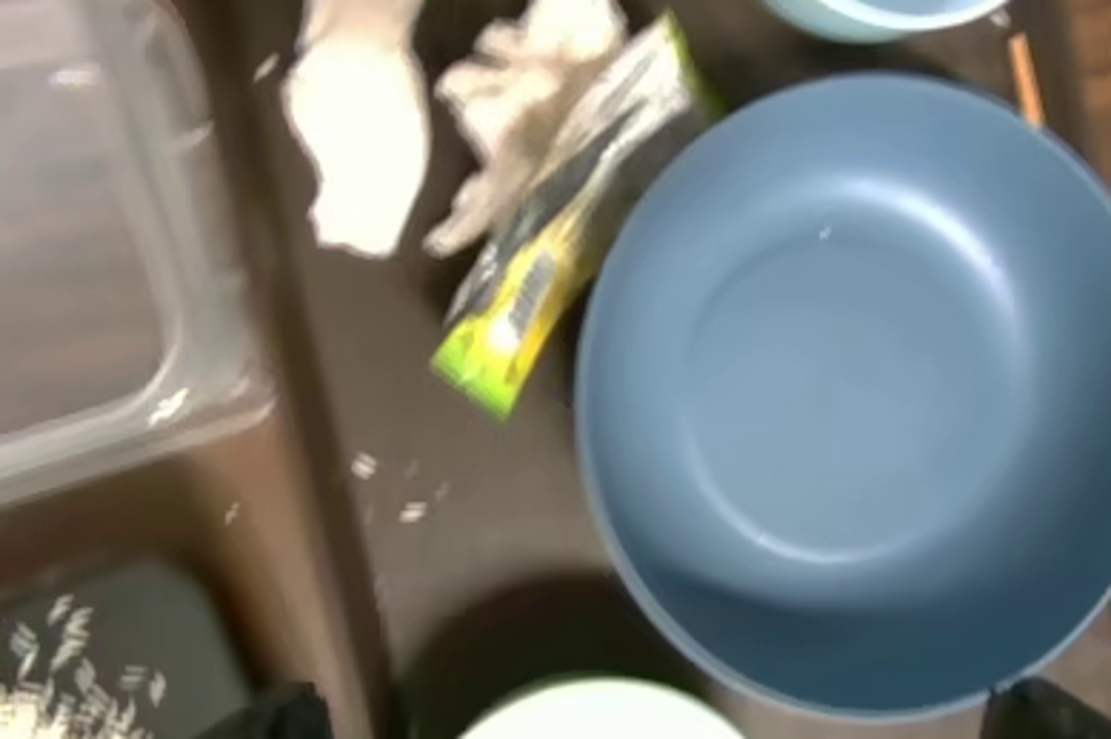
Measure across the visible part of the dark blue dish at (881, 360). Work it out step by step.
Actual size ≈ 20.4 cm
Opposite edges: (875, 75), (875, 717)
Apparent size = 717 - 75 = 642 px
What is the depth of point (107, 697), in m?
0.28
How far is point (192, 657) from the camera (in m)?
0.29
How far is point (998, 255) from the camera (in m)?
0.33
